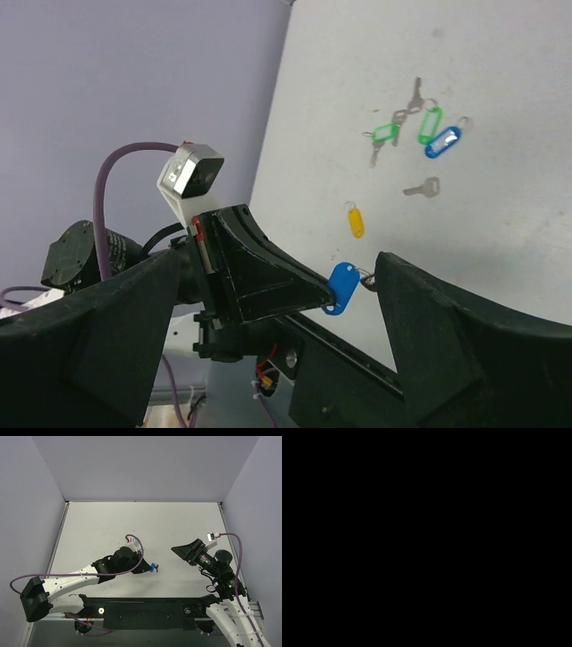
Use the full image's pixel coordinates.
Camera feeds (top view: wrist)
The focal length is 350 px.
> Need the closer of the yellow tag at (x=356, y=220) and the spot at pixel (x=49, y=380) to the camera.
spot at pixel (x=49, y=380)
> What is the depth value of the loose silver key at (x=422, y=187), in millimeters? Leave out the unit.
432
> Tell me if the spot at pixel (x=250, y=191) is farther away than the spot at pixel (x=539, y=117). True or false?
true
